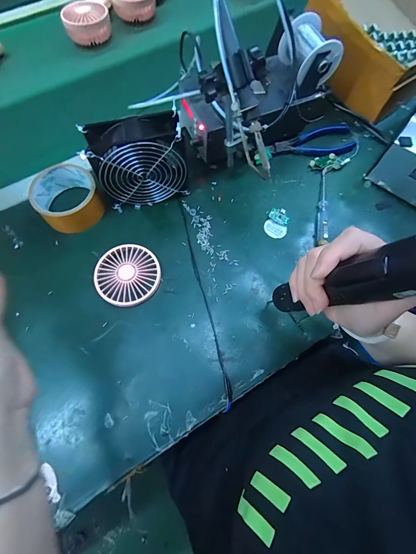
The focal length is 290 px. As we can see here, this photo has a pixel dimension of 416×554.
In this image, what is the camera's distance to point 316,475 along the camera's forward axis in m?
0.21

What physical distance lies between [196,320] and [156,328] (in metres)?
0.05

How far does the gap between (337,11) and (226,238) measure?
372 millimetres

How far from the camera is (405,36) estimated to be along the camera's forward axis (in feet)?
1.61

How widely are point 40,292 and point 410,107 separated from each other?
0.68m

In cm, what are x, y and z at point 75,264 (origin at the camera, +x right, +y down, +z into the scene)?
(-18.8, -1.8, 40.8)

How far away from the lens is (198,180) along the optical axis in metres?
0.46

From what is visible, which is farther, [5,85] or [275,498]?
[5,85]

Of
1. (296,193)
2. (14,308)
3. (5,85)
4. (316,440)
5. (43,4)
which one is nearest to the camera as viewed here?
(316,440)

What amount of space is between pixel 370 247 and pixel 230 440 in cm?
28.4

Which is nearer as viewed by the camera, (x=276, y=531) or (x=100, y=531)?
(x=276, y=531)

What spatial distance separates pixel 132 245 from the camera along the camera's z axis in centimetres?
40.8

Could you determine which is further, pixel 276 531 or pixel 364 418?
pixel 364 418

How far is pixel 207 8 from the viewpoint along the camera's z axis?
0.67 metres

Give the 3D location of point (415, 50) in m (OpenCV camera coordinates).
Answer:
(0.349, -0.381, 0.485)

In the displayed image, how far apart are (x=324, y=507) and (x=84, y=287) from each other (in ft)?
1.15

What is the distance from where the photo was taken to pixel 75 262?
16.11 inches

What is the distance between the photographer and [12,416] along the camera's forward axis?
21.4 centimetres

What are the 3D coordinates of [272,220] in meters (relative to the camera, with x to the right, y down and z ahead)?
(0.096, -0.084, 0.431)

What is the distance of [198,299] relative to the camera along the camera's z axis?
391mm

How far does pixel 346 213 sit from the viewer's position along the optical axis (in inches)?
17.32

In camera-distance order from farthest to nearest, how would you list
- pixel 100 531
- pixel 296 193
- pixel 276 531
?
pixel 100 531, pixel 296 193, pixel 276 531

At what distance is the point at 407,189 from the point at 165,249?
1.214 ft
